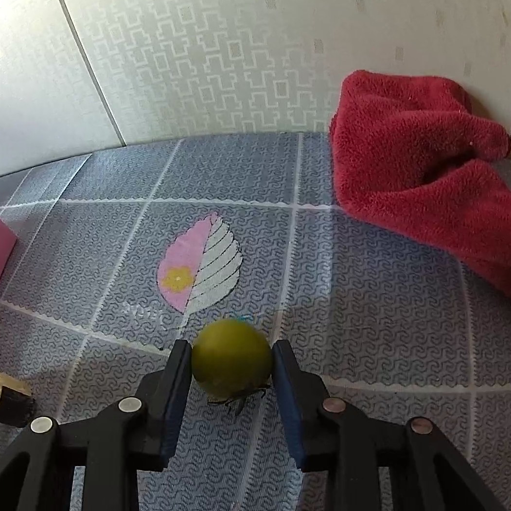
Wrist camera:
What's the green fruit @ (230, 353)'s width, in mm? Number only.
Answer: 30
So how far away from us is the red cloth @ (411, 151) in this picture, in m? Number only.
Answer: 0.121
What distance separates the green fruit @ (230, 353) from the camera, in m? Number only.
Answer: 0.103
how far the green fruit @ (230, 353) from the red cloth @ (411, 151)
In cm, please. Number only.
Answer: 12.8
